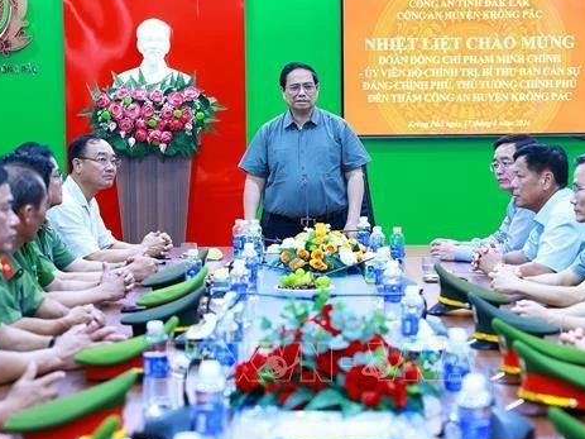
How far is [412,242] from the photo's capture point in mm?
7235

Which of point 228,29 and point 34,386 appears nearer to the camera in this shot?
point 34,386

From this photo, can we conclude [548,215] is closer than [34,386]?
No

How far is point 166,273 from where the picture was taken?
3.65 metres

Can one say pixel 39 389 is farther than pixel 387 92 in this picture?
No

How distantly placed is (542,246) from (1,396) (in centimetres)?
254

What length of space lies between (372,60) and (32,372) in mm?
5083

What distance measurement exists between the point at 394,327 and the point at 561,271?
1485 millimetres

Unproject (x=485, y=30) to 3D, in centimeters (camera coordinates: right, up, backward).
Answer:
(133, 130, -693)

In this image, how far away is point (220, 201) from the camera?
7.18 meters

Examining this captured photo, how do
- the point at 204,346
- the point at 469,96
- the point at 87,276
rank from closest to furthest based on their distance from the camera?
the point at 204,346
the point at 87,276
the point at 469,96

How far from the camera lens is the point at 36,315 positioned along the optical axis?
11.0ft

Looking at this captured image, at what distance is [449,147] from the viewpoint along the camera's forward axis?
7.10m

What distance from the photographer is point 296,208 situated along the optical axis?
5138mm

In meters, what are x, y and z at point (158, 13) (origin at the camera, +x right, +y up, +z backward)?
(-0.93, 1.43, -7.05)

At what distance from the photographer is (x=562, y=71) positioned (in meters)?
6.92

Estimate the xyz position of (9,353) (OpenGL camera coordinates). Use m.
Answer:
(-0.68, -0.32, -2.46)

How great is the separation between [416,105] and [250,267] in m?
3.54

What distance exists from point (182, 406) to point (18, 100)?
18.0 feet

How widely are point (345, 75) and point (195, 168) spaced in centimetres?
124

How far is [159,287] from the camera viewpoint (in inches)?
141

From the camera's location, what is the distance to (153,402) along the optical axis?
84.0 inches

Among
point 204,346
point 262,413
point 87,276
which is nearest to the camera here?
point 262,413
